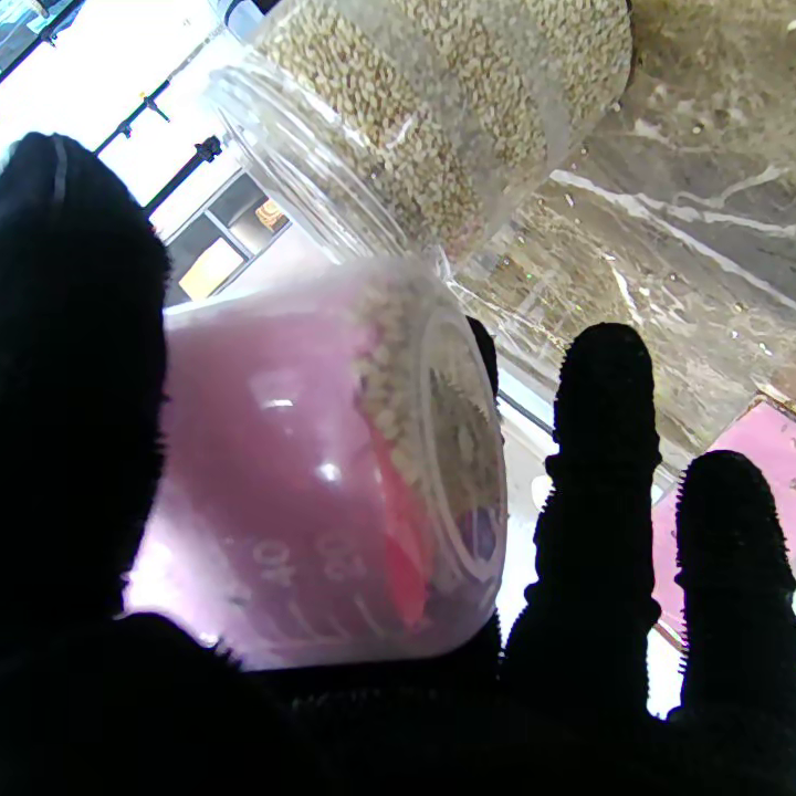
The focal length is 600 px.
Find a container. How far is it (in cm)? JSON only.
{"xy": [408, 106], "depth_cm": 13.1}
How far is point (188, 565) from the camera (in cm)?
9.3
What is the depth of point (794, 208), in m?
0.16
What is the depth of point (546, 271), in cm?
32.7
